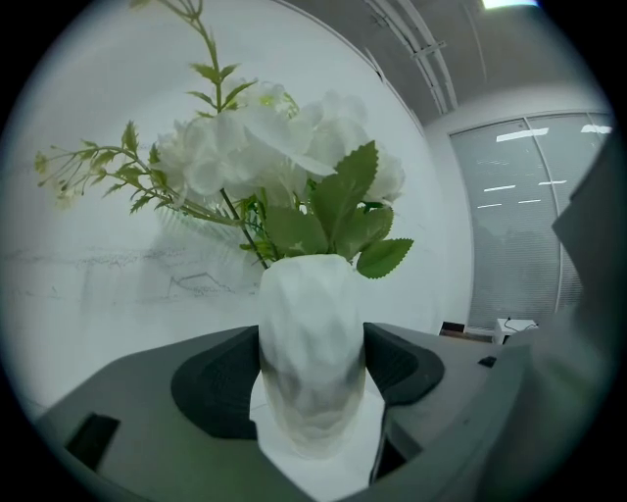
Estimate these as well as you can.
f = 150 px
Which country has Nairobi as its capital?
Nairobi is the capital of Kenya.
Can you estimate how far the vase @ (314, 363) is from pixel (358, 372)?
Around 1.1 inches, point to point.
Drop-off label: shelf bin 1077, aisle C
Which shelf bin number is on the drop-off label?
The label gives shelf bin 1077.
Find the distance between the vase @ (314, 363) and the camera.
It's roughly 2.5 inches from the lens.
Which has the larger depth value, pixel (307, 368) or pixel (241, 290)?
Pixel (241, 290) is the farther one.
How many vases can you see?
Just one
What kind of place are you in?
I seem to be indoors, in an office-like room with white walls and a large window or glass partition.
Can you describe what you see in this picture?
Dark gripper fingers are holding a white, faceted vase of white flowers and green leaves, with a pale wall behind and a window off to the right.
